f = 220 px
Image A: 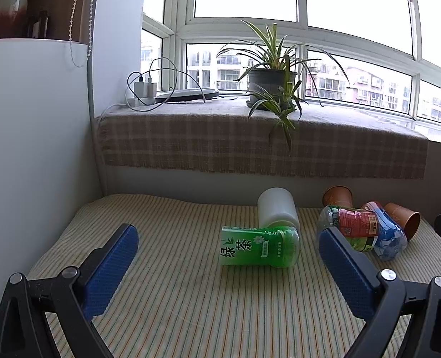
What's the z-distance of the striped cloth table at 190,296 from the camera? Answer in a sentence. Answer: The striped cloth table at 190,296 is at a depth of 271mm.
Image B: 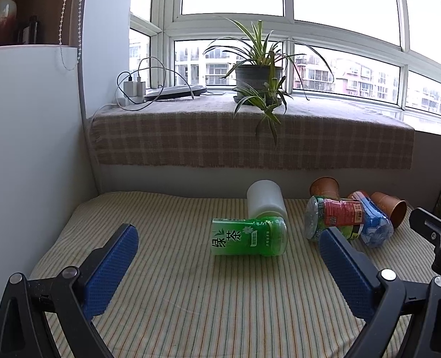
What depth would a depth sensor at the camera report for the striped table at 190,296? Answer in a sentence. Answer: The range from the camera to the striped table at 190,296 is 276mm.
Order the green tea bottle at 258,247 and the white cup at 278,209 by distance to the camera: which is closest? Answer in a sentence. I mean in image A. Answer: Checking the green tea bottle at 258,247 against the white cup at 278,209, the one with less depth is the green tea bottle.
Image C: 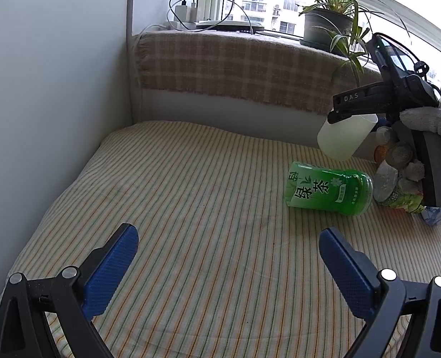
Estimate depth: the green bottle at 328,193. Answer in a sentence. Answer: From the viewpoint of this photo, the green bottle at 328,193 is 251mm away.
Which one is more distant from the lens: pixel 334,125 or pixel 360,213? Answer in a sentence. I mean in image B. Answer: Of the two, pixel 334,125 and pixel 360,213, the farther is pixel 334,125.
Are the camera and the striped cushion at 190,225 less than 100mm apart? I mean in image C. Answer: Nope.
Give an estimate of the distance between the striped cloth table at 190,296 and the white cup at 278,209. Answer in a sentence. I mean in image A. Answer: The vector from the striped cloth table at 190,296 to the white cup at 278,209 has a length of 195mm.
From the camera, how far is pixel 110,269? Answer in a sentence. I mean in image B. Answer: Pixel 110,269 has a depth from the camera of 79mm.
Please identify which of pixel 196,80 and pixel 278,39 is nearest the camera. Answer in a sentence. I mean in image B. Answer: In the depth comparison of pixel 196,80 and pixel 278,39, the closer one is pixel 278,39.
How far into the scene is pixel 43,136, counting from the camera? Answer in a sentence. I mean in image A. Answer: By my estimate, pixel 43,136 is 329mm from the camera.
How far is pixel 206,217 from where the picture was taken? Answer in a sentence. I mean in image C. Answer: Seen from the camera, pixel 206,217 lies at a depth of 264mm.
